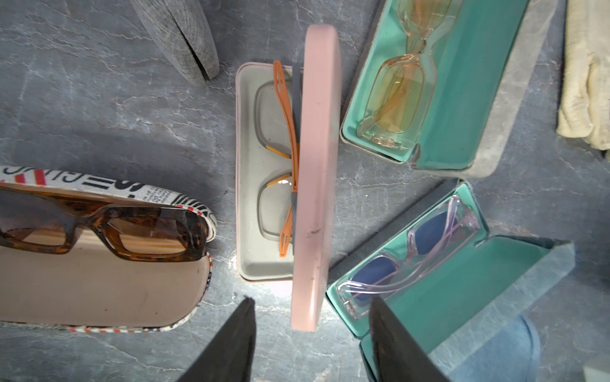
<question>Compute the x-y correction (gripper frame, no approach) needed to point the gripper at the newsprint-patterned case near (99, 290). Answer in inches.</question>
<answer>5.8 in to the left, then 1.6 in down</answer>
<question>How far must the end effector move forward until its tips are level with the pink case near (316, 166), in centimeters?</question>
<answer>4.2 cm</answer>
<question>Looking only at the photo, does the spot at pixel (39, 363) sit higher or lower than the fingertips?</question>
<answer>lower</answer>
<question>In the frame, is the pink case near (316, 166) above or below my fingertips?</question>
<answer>above</answer>
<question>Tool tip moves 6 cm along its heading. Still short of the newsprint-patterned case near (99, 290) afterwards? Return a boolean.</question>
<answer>false</answer>
